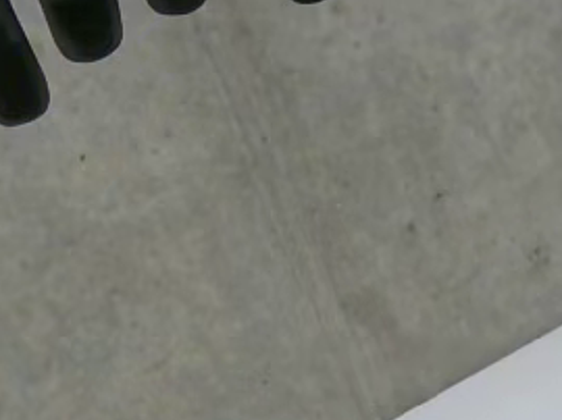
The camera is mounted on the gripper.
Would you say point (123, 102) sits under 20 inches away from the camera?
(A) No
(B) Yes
A
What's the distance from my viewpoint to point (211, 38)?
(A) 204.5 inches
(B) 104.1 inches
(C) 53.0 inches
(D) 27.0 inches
D
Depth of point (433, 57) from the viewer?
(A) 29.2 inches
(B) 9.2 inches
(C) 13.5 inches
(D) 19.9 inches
A
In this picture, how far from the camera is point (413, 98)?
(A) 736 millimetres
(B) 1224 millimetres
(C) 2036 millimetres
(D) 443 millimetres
A
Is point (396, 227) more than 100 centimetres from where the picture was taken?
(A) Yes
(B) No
B
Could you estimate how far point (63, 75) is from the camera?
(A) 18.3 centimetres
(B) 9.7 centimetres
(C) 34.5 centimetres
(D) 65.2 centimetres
D
